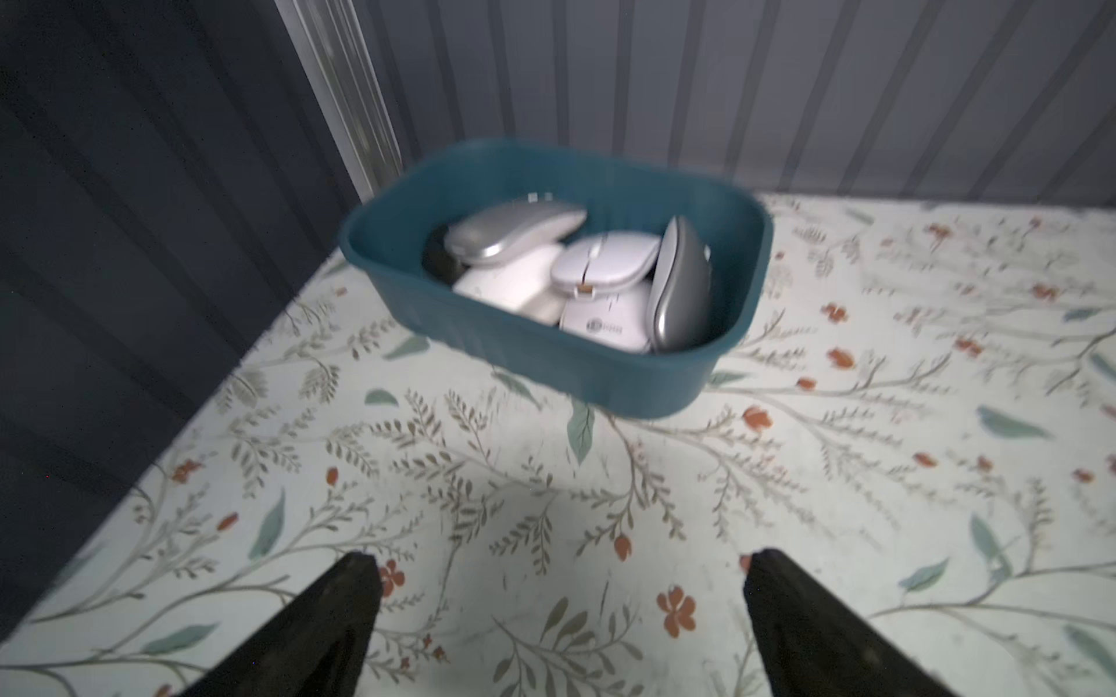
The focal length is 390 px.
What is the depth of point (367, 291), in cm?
30.9
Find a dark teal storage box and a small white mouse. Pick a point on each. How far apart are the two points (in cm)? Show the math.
Dark teal storage box: at (482, 172), depth ~ 31.9 cm
Small white mouse: at (602, 265), depth ~ 22.1 cm
Offset in the image plane ~ 12.5 cm
Depth offset = 31.9 - 22.1 = 9.8 cm
Distance = sqrt(offset in the image plane**2 + depth offset**2) = sqrt(12.5**2 + 9.8**2) = 15.9 cm
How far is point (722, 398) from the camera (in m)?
0.229
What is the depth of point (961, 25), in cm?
29.1
